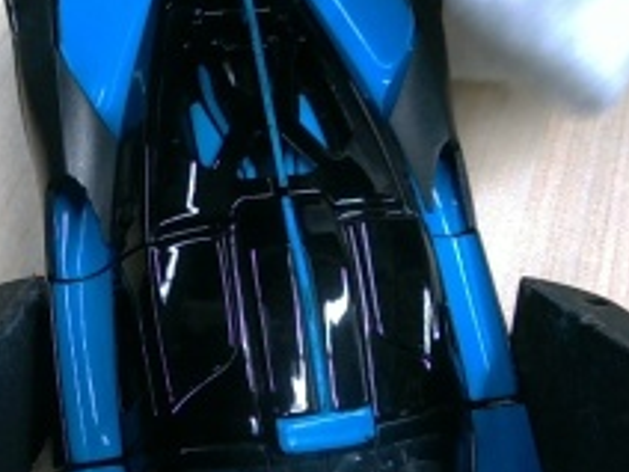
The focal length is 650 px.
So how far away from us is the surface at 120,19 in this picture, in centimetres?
Looks like 8.1 cm.
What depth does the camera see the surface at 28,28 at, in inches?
Approximately 3.1 in.
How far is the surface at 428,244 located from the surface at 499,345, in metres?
Roughly 0.016 m.
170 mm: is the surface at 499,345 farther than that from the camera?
no
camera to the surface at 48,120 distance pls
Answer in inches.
Roughly 3.0 in.
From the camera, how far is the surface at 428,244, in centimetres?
Roughly 8.1 cm from the viewpoint.
